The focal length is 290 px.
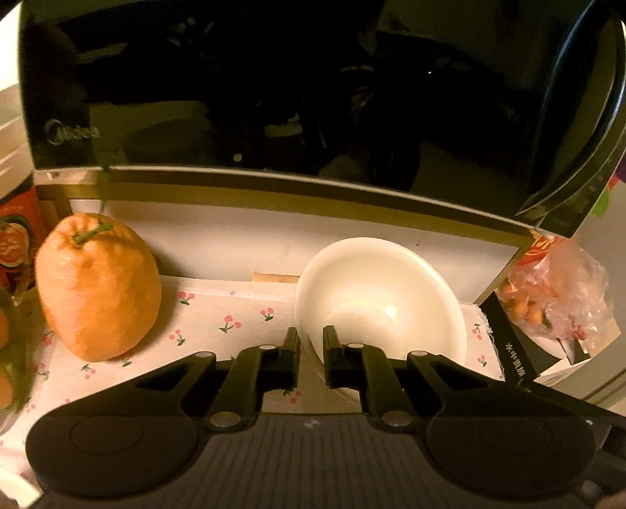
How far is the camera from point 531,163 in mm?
135

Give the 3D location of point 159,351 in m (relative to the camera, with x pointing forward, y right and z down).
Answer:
(0.181, -0.107, 0.060)

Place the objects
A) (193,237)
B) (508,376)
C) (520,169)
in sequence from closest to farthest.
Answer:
(520,169) < (193,237) < (508,376)

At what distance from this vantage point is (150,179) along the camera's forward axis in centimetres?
18.5

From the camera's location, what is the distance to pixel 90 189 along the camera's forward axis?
17.6 centimetres

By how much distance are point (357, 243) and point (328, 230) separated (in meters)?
0.046

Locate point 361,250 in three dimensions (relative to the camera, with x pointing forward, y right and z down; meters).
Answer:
(0.190, 0.034, -0.010)

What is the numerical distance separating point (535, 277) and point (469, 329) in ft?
0.860

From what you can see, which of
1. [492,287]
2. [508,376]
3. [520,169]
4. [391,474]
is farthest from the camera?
[508,376]

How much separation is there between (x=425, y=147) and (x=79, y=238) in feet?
0.626

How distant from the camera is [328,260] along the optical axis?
0.597ft

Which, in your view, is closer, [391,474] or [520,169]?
[391,474]

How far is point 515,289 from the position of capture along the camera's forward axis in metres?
0.404

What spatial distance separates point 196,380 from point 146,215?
6.83 inches

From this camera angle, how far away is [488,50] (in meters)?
0.088

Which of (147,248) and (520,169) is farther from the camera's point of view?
(147,248)

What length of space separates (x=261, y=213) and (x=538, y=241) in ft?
1.626

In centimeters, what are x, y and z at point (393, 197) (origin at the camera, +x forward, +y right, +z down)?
(21.9, 6.6, -5.4)

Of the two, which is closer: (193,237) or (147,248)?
(147,248)

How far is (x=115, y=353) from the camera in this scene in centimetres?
15.0

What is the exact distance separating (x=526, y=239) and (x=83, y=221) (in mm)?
395

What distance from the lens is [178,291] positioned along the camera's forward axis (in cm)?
21.8

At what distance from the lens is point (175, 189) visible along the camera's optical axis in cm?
18.9
